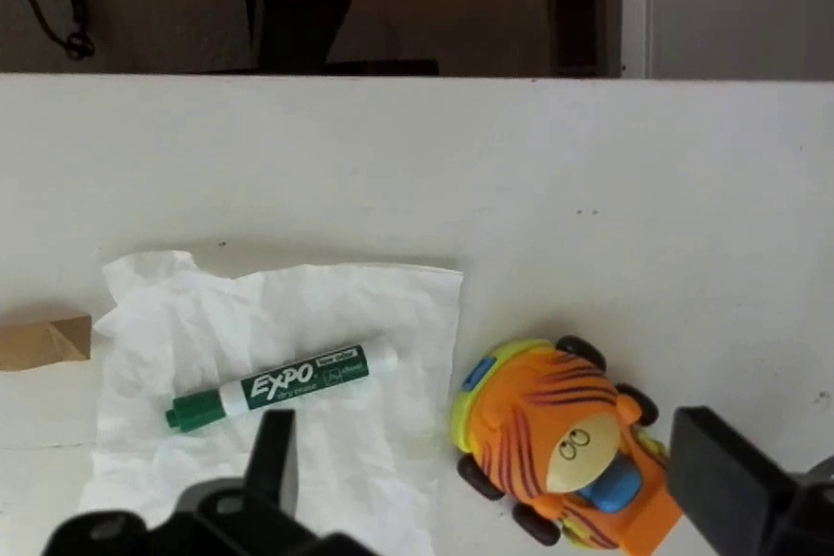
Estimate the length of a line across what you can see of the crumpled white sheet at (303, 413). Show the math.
True span ≈ 18.1 cm
Edge pixels: (99, 396), (445, 426)
Span in pixels = √((445 − 99)² + (426 − 396)²) = 347 px
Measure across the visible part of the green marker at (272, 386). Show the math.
True span ≈ 11.8 cm
Edge pixels: (167, 419), (394, 350)
Span in pixels = √((394 − 167)² + (419 − 350)²) = 237 px
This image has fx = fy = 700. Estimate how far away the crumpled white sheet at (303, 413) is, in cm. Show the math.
Distance from the camera = focal length × true span / span in pixels = 700 × 18.1 / 347 = 36.5 cm
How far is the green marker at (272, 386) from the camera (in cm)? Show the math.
Distance from the camera = focal length × true span / span in pixels = 700 × 11.8 / 237 = 34.9 cm
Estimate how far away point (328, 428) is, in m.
0.367
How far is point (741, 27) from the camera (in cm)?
71.0
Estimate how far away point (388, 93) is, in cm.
35.9
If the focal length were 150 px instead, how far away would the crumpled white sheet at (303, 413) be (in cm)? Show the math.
Distance from the camera = focal length × true span / span in pixels = 150 × 18.1 / 347 = 7.8 cm
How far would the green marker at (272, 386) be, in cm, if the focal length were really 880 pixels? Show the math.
Distance from the camera = focal length × true span / span in pixels = 880 × 11.8 / 237 = 43.8 cm
